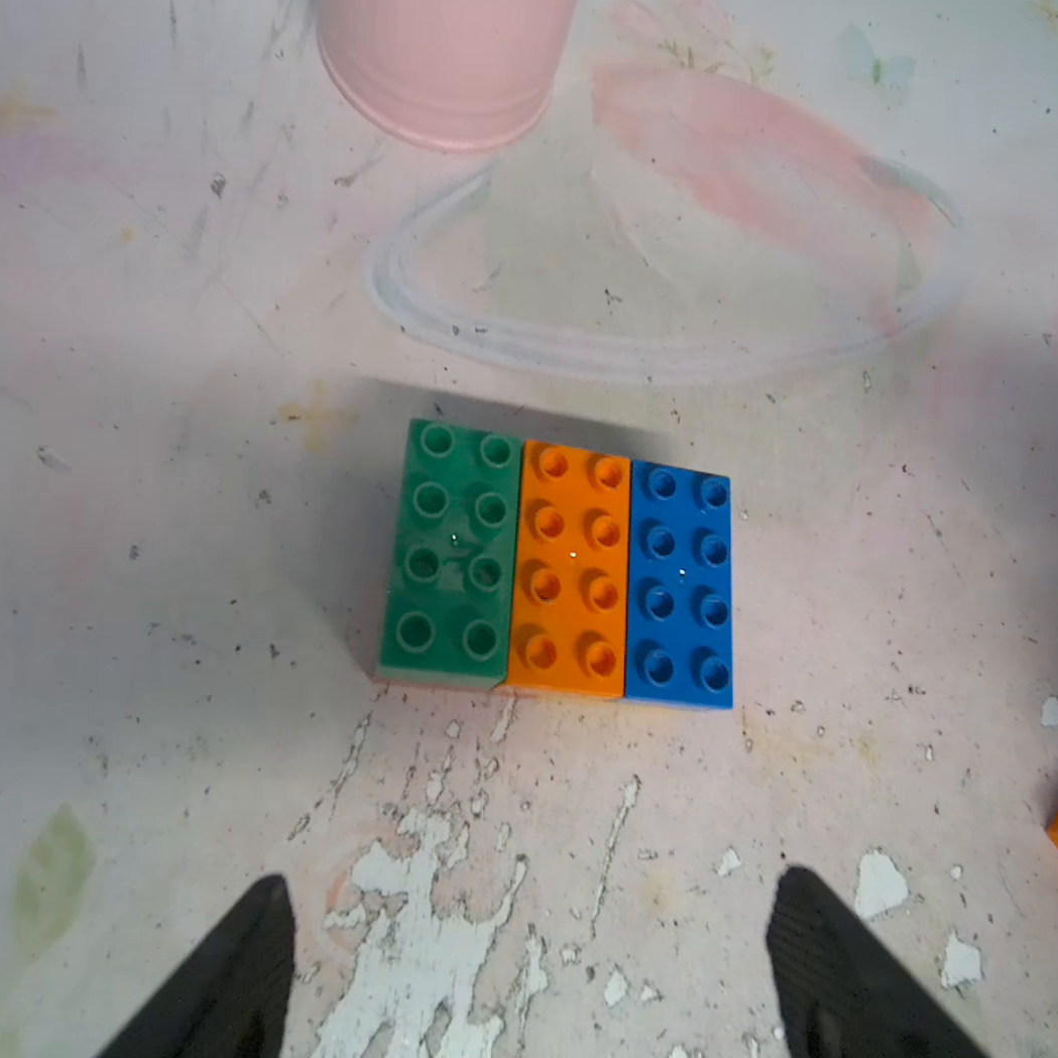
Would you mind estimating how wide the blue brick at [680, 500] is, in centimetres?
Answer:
3.0 cm.
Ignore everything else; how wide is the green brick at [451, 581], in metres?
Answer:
0.031 m.
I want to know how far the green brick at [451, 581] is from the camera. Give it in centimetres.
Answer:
17.7 cm.
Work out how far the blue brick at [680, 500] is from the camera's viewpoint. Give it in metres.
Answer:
0.200 m.
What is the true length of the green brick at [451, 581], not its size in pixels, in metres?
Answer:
0.065 m.
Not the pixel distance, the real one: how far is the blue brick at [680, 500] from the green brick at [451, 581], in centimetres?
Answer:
7.1 cm.
